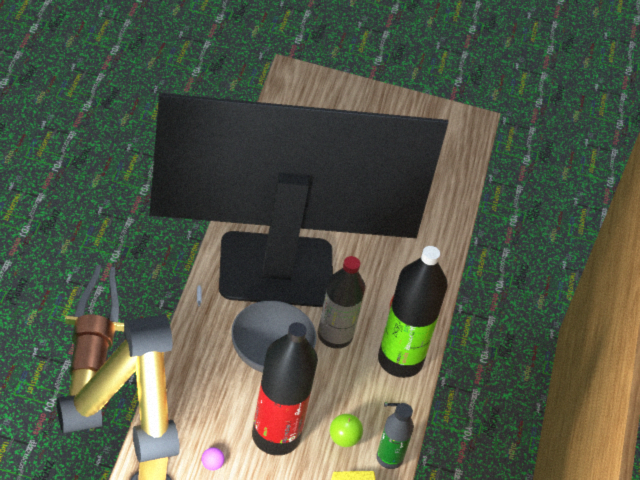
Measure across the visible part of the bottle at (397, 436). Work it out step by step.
True size ~ 4.7 cm
Edge pixels: (383, 432), (409, 440)
Size in the image = sqrt((409 - 383)**2 + (440 - 432)**2) = 27 px
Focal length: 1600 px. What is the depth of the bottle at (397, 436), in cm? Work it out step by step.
Depth = focal length * true size / size in the image = 1600 * 4.7 / 27 = 278.5 cm
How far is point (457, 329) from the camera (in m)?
3.930
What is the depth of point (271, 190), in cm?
292.9
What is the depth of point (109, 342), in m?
2.738
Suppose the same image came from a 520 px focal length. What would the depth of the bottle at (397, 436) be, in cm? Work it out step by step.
Depth = focal length * true size / size in the image = 520 * 4.7 / 27 = 90.5 cm
